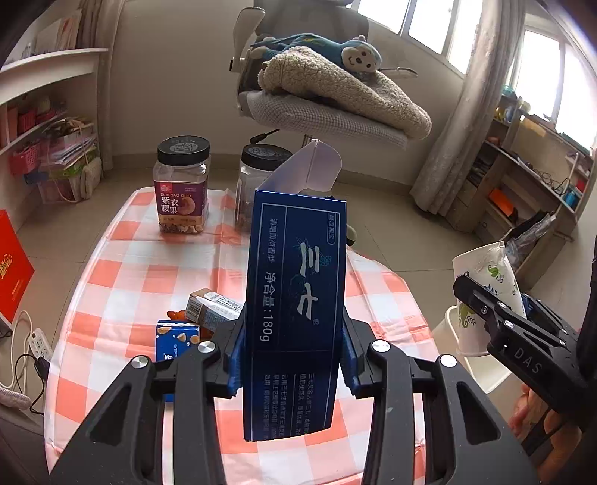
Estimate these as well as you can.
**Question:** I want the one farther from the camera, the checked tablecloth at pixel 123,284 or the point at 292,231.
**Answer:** The checked tablecloth at pixel 123,284 lies farther out.

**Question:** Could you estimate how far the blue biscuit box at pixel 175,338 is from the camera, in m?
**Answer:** 0.234m, roughly.

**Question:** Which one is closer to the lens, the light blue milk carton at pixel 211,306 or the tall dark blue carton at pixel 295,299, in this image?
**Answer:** That's the tall dark blue carton.

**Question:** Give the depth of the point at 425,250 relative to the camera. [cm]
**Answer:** The depth is 108.4cm.

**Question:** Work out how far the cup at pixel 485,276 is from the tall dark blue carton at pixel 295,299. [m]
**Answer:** Roughly 0.146m.

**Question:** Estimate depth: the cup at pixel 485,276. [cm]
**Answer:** Roughly 12.6cm.

